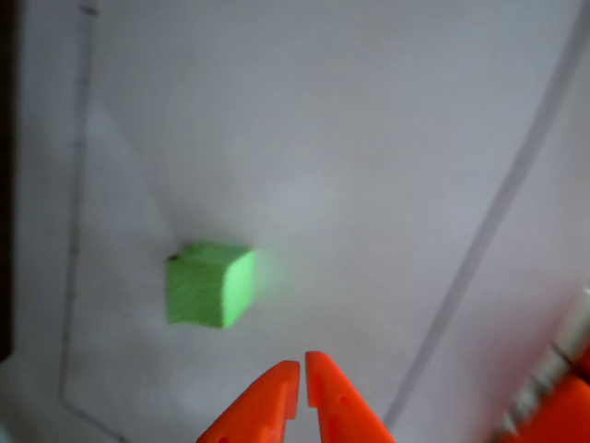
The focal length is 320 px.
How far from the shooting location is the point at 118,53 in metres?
0.19

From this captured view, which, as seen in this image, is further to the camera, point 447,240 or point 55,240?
point 55,240

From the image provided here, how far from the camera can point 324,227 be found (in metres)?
0.17

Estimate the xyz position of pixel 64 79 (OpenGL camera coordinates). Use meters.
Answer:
(-0.144, 0.092, -0.201)

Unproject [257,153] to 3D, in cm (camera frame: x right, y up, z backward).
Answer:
(-1.9, 3.9, -17.5)

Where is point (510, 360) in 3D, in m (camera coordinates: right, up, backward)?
(0.107, -0.066, -0.158)

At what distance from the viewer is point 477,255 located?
0.15m

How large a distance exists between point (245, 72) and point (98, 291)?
0.18 metres

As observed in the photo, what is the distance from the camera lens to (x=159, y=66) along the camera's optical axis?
0.18 meters

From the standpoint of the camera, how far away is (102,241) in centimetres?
21.9

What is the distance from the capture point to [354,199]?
0.537 feet

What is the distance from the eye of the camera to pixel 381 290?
0.558ft

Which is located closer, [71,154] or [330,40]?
[330,40]

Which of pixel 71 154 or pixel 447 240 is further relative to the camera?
pixel 71 154

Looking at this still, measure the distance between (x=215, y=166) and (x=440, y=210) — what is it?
121 millimetres

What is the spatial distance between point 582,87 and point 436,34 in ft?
0.20

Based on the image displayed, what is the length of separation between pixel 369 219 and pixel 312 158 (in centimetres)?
4.3

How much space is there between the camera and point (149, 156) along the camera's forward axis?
0.639 feet

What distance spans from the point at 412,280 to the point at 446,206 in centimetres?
4.0

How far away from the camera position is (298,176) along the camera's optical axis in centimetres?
17.1

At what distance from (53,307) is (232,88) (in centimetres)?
21.0
